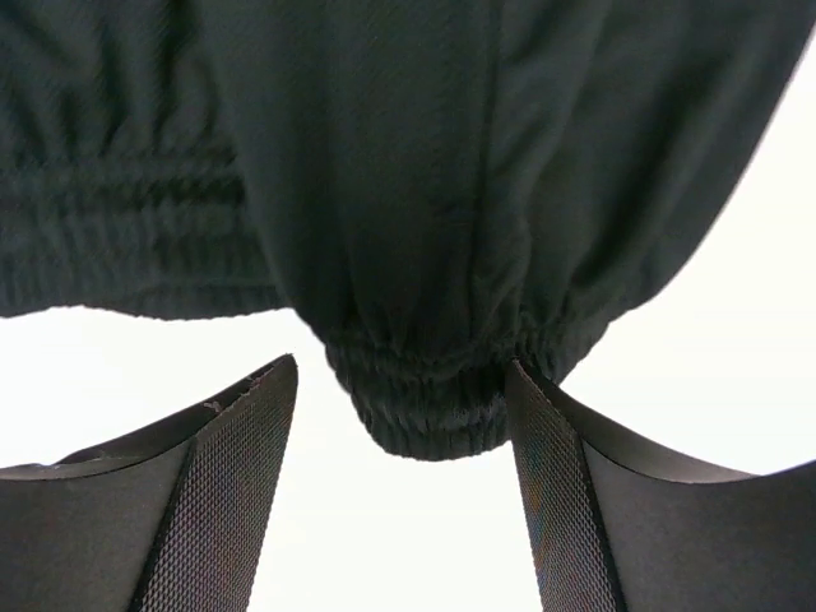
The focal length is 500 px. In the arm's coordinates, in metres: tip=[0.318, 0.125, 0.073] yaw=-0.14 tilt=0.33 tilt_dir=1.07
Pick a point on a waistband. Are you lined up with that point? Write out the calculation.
Waistband: pixel (421, 408)
Spot straight below the gripper: (399, 366)
Gap right in the image ≈ 0.006 m
Gap up in the image ≈ -0.012 m
Image right, in the arm's axes = (cos(yaw), sin(yaw)) = (cos(-0.14), sin(-0.14)) = (0.990, -0.140)
Image up, in the arm's axes = (-sin(yaw), cos(yaw)) = (0.140, 0.990)
Move = gap right × image right + gap up × image up = 0.006 × (0.990, -0.140) + (-0.012) × (0.140, 0.990) = (0.004, -0.013) m
Goal = tip + move = (0.318, 0.125) + (0.004, -0.013) = (0.322, 0.112) m
Distance to move = √(0.004² + (-0.013)²) = 0.014 m
Lined up (within 0.02 m)? 0.014 < 0.02, so yes
